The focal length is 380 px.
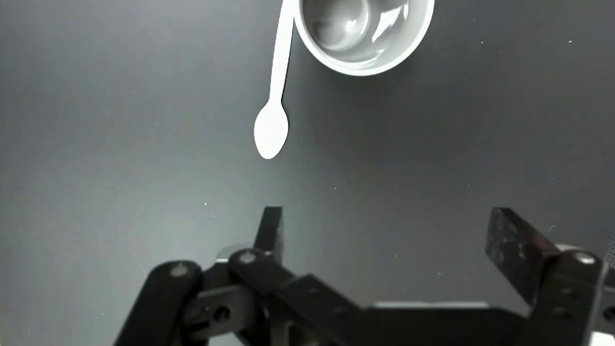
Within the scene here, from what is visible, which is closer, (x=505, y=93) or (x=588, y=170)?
(x=505, y=93)

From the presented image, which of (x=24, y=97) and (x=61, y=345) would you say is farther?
(x=61, y=345)

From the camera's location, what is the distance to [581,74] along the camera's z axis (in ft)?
1.270

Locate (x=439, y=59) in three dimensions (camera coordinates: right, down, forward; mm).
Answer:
(128, -111, 370)

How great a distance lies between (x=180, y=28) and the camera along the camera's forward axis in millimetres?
343

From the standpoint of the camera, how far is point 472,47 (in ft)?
1.210

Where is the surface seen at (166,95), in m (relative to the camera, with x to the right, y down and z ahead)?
(-0.131, -0.072, 0.360)

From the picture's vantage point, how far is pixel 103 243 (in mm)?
407

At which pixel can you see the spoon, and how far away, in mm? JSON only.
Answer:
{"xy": [278, 80], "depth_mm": 361}

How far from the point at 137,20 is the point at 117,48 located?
0.100 feet

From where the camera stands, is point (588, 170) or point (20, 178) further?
point (588, 170)

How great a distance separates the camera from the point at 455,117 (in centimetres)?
39.0

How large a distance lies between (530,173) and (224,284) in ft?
1.346

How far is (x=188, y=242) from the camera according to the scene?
0.415 m

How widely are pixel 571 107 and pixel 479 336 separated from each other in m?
0.407

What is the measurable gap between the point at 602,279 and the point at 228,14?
1.084ft

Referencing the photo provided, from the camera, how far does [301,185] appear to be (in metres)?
0.401

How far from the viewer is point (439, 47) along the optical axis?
1.202 ft
